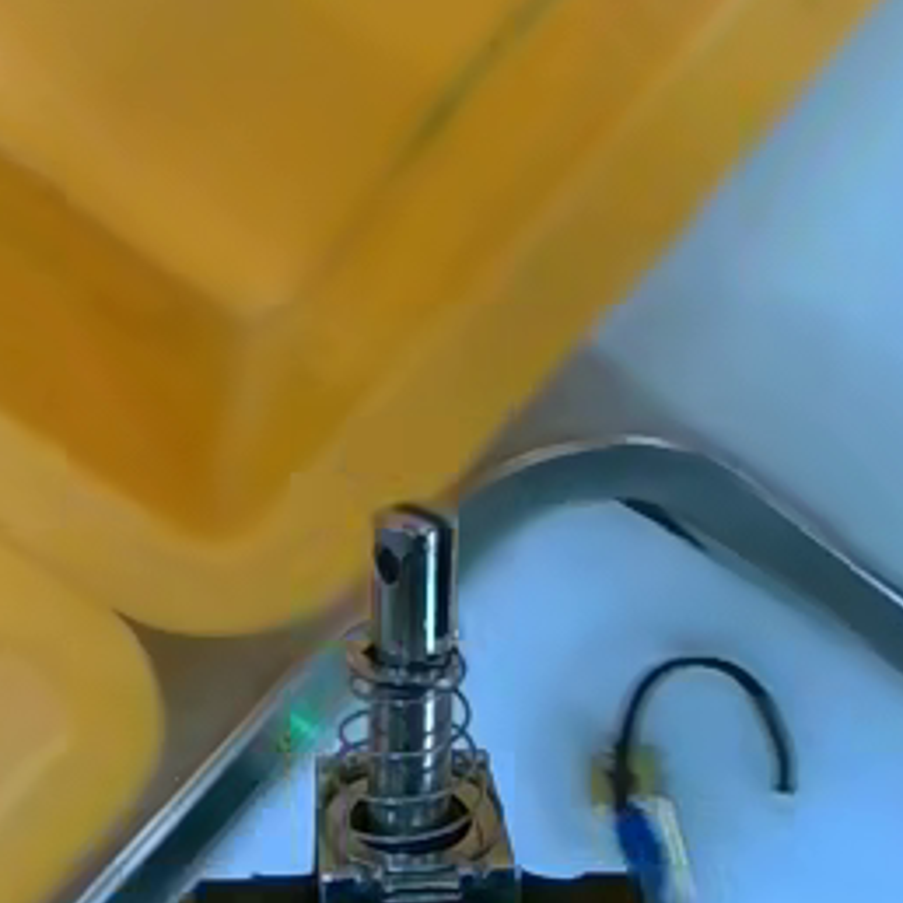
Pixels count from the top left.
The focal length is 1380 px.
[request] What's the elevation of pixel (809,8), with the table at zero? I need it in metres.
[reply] Roughly 0.070 m
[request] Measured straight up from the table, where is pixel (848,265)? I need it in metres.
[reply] Roughly 0.000 m
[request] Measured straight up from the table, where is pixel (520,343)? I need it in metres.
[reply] Roughly 0.069 m
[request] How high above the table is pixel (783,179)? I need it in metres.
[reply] Roughly 0.000 m
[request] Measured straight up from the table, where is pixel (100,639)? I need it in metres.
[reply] Roughly 0.069 m
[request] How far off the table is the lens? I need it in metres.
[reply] Roughly 0.236 m
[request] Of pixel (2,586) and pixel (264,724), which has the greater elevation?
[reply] Pixel (2,586)
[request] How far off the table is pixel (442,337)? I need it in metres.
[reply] Roughly 0.069 m
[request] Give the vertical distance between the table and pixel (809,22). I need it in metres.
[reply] Roughly 0.070 m
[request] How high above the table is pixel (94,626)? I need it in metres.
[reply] Roughly 0.069 m
